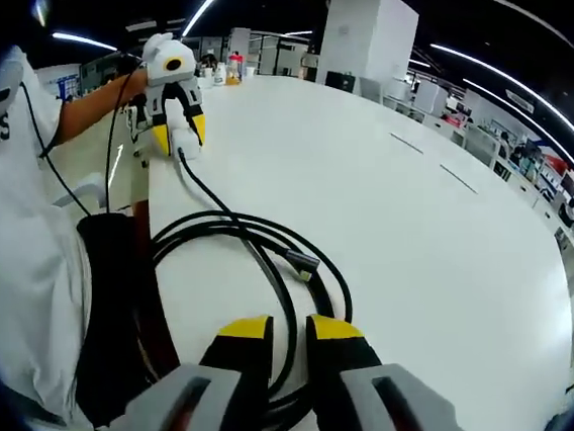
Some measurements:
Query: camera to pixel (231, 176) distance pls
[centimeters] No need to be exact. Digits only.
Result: 24
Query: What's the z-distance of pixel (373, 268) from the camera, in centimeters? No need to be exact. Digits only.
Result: 17
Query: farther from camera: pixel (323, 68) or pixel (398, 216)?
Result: pixel (323, 68)
